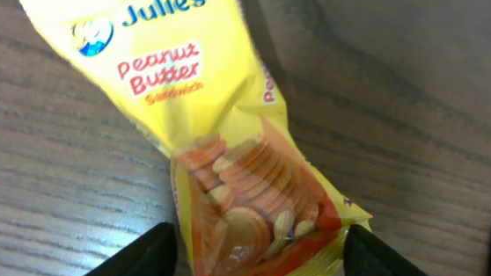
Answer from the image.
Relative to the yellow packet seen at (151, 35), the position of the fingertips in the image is lower.
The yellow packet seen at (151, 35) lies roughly 7 centimeters from the fingertips.
